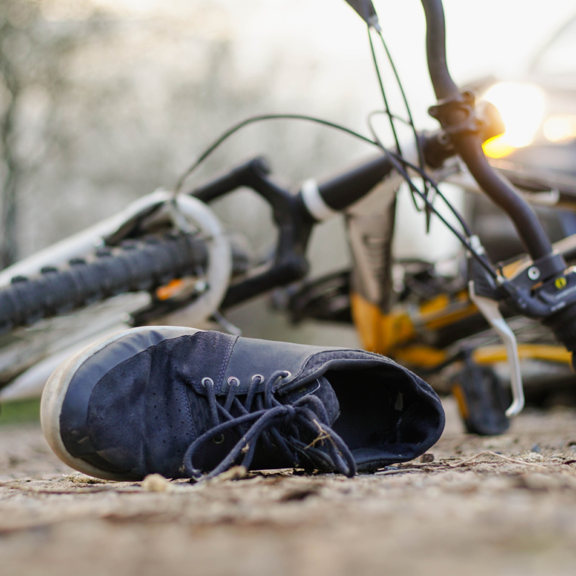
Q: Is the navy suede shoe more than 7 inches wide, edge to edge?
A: No
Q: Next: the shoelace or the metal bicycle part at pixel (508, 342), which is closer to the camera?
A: shoelace
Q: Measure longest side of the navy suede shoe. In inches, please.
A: 11.2
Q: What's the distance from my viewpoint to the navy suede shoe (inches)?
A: 23.4
